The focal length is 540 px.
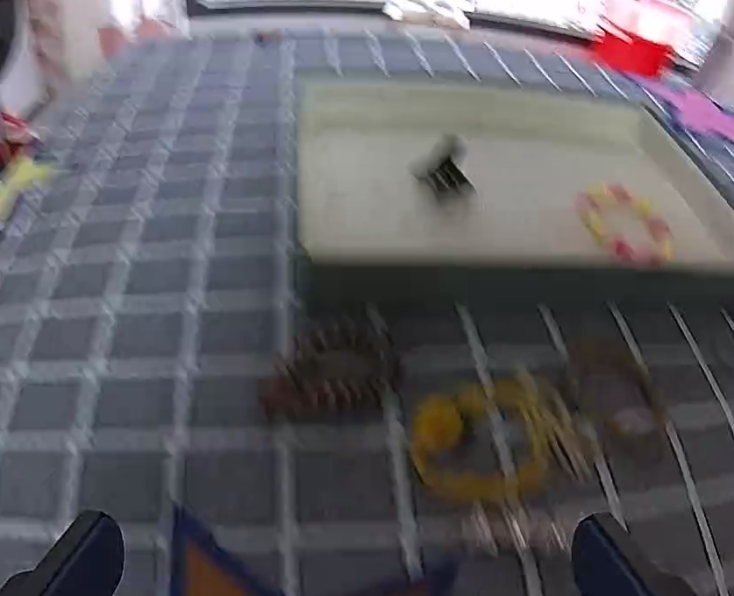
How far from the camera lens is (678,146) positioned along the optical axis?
0.36 metres

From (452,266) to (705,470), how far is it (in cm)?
14.9

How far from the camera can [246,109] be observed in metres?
0.40

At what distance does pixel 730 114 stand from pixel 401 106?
46.5 centimetres

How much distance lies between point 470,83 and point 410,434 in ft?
0.95

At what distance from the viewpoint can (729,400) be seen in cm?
22.9

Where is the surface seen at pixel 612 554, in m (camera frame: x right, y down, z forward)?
(0.047, 0.047, 0.086)

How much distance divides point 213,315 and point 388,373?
0.09 metres

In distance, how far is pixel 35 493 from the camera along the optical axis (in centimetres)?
17.2

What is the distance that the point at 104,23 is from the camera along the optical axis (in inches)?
63.13

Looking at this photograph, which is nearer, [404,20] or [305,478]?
[305,478]

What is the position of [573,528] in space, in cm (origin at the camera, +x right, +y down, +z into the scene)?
(7.9, 8.5, 18.1)

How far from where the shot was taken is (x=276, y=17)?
74.72 inches

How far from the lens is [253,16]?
1889 millimetres

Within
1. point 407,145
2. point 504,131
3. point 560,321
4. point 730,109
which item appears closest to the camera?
point 560,321

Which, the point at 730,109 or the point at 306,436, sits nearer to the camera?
the point at 306,436

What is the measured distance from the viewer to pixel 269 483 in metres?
0.19

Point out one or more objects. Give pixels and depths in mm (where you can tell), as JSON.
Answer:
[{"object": "pink-and-yellow beaded bracelet", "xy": [624, 224]}, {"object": "grey checked cloth", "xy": [61, 323], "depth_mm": 234}, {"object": "yellow ring", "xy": [473, 442]}]
